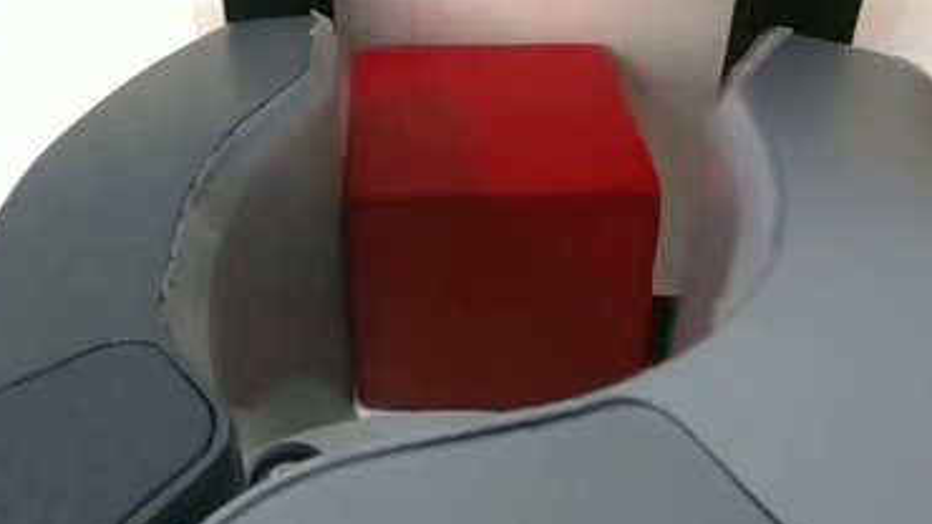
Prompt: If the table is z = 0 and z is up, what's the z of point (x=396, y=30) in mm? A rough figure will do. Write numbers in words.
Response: zero millimetres

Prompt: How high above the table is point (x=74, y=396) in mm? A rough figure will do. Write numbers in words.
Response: ninety-five millimetres

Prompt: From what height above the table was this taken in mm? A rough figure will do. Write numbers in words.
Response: one hundred forty-three millimetres

